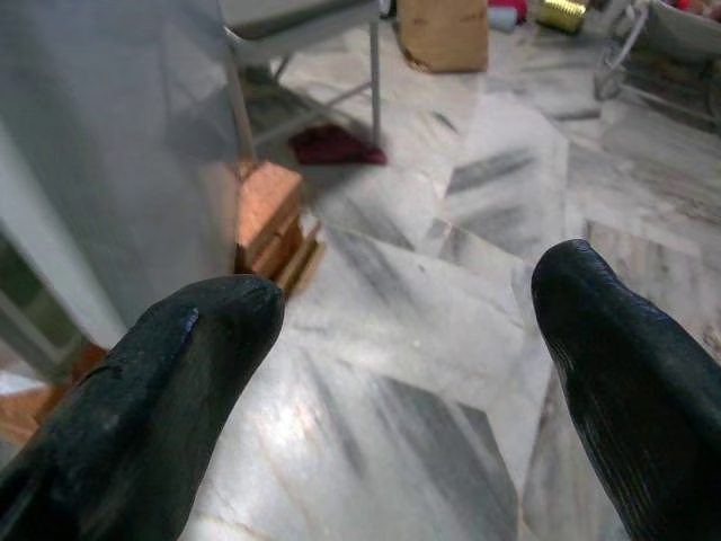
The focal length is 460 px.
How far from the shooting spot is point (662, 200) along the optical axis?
4.092ft

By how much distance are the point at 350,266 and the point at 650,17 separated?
1306 millimetres

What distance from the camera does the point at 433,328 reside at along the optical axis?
2.971ft

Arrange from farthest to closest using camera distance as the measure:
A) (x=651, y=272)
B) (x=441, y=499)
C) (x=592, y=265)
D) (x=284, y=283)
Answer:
1. (x=651, y=272)
2. (x=284, y=283)
3. (x=441, y=499)
4. (x=592, y=265)

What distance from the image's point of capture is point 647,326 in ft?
0.227

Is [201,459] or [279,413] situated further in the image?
[279,413]

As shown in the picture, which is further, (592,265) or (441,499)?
(441,499)

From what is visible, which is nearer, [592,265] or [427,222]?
[592,265]

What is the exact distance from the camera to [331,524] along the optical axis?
678 millimetres

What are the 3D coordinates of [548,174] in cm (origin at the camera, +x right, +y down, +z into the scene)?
(51.5, -24.9, 124.8)

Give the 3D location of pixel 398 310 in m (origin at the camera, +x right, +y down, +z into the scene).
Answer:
(0.076, 0.091, 0.918)

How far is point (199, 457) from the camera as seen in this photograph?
0.073 meters

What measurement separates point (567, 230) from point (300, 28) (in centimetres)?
76.6

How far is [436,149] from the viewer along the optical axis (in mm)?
1248

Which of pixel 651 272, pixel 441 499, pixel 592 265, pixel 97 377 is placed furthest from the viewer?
pixel 651 272

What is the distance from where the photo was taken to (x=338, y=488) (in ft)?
2.329

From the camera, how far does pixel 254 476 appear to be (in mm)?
705

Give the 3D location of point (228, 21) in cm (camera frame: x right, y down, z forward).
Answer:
(-22.2, -41.0, 76.7)

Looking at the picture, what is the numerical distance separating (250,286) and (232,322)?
1.4 centimetres

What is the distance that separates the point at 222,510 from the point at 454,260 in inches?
25.66

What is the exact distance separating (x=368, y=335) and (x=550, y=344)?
788 millimetres

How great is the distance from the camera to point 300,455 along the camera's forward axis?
0.733 metres

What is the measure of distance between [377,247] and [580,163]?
70.2 cm
